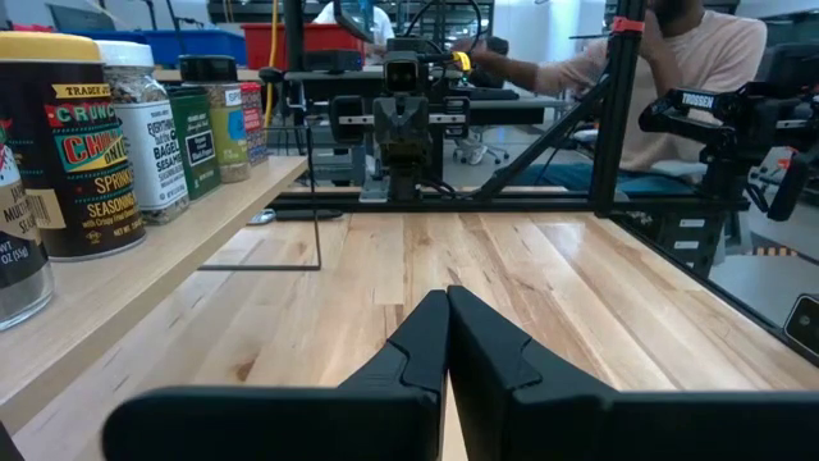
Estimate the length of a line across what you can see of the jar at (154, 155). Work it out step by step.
Physical size ≈ 10.8 cm
Endpoints: (125, 42), (171, 219)
Size in pixels = √((171 − 125)² + (219 − 42)²) = 183 px
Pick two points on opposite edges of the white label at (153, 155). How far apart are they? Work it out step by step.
Physical size ≈ 6.4 cm
Endpoints: (141, 104), (166, 206)
Size in pixels = √((166 − 141)² + (206 − 104)²) = 105 px
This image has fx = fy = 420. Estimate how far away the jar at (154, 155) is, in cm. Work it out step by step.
Depth = focal length × physical size / size in pixels = 420 × 10.8 / 183 = 24.8 cm
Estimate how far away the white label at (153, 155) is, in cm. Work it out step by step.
Depth = focal length × physical size / size in pixels = 420 × 6.4 / 105 = 25.6 cm
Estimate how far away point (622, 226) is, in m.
0.715
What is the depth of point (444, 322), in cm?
8.2
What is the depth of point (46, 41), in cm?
18.5
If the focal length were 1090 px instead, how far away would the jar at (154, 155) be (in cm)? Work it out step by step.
Depth = focal length × physical size / size in pixels = 1090 × 10.8 / 183 = 64.3 cm
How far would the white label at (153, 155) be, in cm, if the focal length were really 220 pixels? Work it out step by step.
Depth = focal length × physical size / size in pixels = 220 × 6.4 / 105 = 13.4 cm
